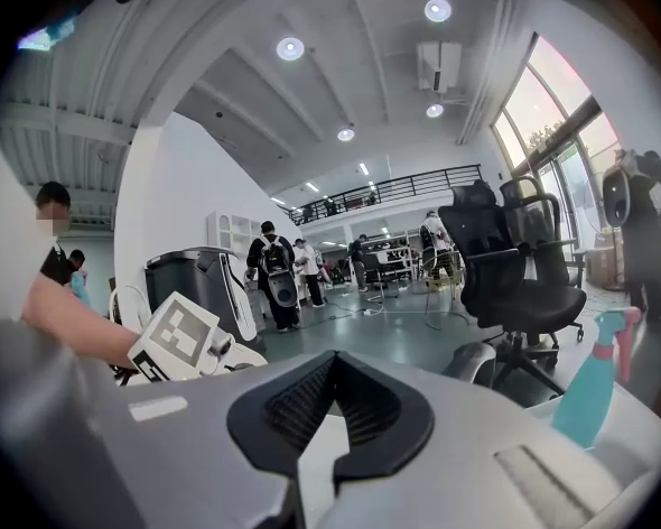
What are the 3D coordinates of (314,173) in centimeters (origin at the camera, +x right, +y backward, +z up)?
(-69.0, -651.3, 377.5)

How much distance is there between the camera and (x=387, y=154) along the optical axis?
215.18 inches

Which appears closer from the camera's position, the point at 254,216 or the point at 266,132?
the point at 254,216

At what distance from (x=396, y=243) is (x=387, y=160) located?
11.715ft

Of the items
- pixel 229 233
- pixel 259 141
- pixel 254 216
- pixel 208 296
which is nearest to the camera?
pixel 208 296

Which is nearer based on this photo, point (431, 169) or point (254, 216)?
point (254, 216)

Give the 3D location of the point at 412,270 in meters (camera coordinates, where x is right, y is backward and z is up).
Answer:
(2.812, -5.406, -0.205)

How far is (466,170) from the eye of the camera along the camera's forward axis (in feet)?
14.134

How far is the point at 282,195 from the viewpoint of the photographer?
24.596 ft

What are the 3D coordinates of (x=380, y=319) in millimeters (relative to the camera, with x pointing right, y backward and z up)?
(683, -2197, -763)

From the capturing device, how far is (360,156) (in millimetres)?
5830

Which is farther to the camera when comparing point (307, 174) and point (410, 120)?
point (307, 174)

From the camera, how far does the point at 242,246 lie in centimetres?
278.5

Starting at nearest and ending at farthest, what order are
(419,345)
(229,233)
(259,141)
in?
(419,345) < (229,233) < (259,141)

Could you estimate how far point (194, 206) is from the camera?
81.88 inches

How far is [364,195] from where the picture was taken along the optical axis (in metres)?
6.092

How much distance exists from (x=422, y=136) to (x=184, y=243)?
737.4 cm

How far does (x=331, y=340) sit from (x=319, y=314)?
3.966ft

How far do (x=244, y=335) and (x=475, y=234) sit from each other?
1.818 m

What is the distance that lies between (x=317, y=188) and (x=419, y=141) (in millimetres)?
4694

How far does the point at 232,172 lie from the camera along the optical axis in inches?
111.82

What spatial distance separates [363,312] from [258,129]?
6.372 m

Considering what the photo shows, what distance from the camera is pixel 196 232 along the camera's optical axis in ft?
6.942
